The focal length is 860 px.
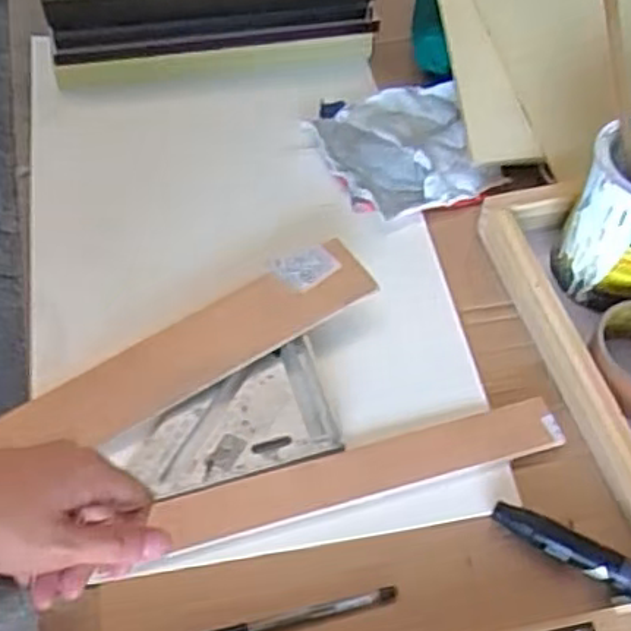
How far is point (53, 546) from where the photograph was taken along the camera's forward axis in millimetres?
439

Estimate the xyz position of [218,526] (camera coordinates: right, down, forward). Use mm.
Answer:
(-68, 148, 600)

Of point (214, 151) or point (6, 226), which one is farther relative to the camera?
point (6, 226)

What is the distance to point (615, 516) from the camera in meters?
0.62

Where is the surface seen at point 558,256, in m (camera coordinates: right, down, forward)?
(0.211, -0.051, 0.741)

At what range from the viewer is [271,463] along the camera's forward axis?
634 millimetres

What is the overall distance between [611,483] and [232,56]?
22.51 inches

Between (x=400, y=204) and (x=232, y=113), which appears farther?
(x=232, y=113)

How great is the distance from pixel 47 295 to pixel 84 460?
30.7 cm

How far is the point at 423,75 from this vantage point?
3.015ft

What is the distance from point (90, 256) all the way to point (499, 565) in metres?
0.44

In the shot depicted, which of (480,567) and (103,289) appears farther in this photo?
(103,289)

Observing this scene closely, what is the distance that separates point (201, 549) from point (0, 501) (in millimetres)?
192

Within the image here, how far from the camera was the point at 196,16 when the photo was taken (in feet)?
2.90

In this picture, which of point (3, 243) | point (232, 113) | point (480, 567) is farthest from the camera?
point (3, 243)

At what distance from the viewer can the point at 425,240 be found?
771mm

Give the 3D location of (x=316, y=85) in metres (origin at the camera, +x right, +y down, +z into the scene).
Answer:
(0.002, -0.237, 0.904)

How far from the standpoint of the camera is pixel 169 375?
667 mm

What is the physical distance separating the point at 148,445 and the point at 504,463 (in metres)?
0.27

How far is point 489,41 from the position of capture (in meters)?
0.88

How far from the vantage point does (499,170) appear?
831 mm

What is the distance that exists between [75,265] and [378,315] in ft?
0.89

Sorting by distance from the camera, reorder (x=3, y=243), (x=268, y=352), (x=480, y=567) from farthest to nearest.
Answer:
(x=3, y=243) → (x=268, y=352) → (x=480, y=567)
